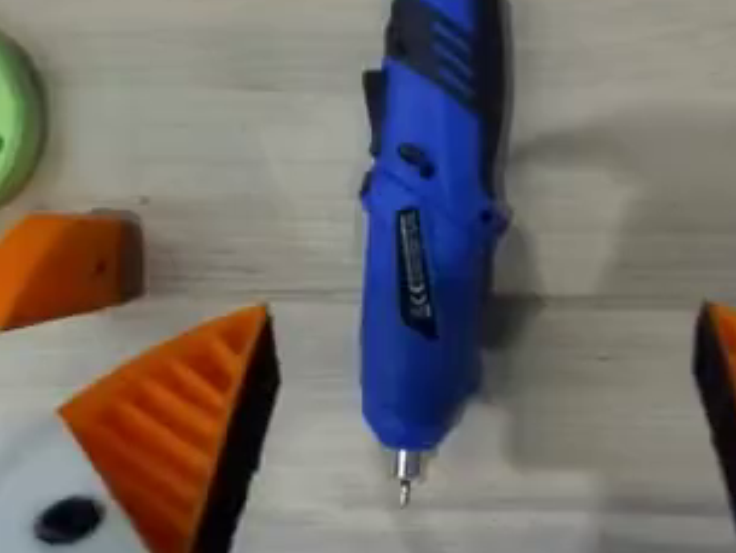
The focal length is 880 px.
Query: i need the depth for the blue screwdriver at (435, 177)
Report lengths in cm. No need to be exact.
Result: approx. 33 centimeters
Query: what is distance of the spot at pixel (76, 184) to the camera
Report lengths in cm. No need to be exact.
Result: approx. 40 centimeters
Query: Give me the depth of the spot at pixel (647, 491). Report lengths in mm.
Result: approx. 368 millimeters
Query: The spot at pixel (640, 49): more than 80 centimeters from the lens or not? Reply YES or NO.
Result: NO
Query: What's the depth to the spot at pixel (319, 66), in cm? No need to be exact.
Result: approx. 38 centimeters
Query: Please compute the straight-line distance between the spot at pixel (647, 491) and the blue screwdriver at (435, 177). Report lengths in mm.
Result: approx. 164 millimeters
